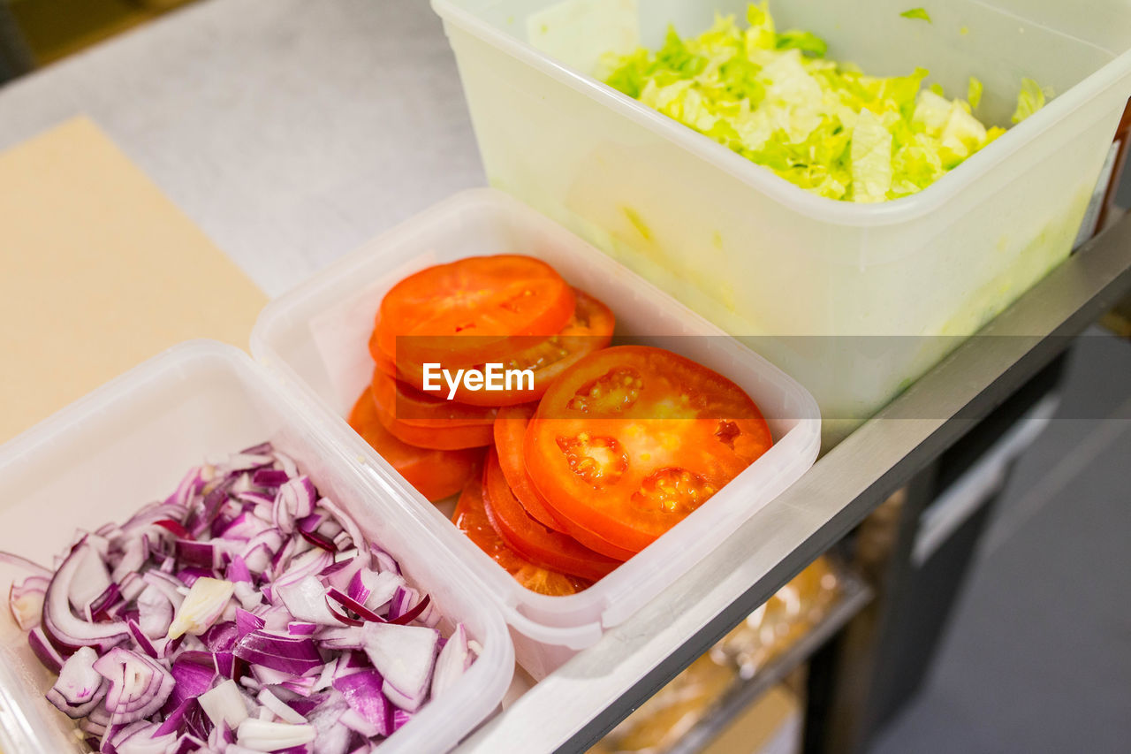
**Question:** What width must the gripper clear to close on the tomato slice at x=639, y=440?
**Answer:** approx. 2.7 inches

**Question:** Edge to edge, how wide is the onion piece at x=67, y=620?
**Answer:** approx. 0.9 inches

